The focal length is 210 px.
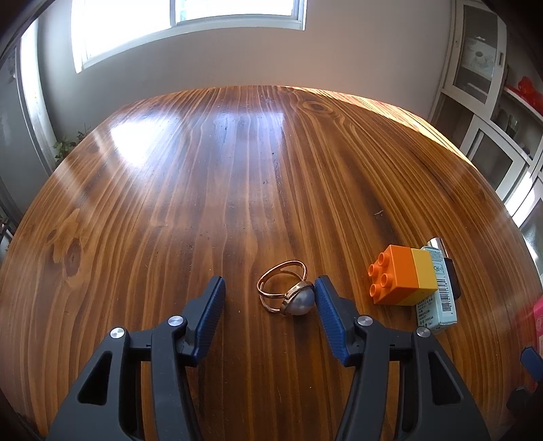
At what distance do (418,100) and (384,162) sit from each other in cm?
128.7

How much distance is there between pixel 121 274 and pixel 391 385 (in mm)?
212

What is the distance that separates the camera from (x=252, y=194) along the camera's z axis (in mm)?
192

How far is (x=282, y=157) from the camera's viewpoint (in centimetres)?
23.5

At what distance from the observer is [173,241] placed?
15.6 cm

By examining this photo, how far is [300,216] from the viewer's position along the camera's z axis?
0.177 metres

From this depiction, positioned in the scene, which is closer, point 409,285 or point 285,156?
point 409,285

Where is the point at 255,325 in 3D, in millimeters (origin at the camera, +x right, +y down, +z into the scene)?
(-8, 61, 119)

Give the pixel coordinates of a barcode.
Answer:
(443, 299)

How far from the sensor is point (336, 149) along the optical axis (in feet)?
0.849

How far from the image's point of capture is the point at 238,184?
20.2 cm

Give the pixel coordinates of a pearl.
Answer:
[288,294]

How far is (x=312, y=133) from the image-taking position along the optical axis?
284 millimetres

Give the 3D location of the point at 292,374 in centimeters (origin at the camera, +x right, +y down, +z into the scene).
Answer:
(1.4, 8.6, 9.9)

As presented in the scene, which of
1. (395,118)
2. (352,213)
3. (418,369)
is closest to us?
(418,369)

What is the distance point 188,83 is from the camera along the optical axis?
85.0 cm

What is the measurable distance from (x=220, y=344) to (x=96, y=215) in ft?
0.615

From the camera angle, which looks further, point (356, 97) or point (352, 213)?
point (356, 97)

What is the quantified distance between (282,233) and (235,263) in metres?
0.045

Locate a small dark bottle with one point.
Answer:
(453, 275)

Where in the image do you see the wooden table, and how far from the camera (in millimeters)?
(237, 176), 209 millimeters
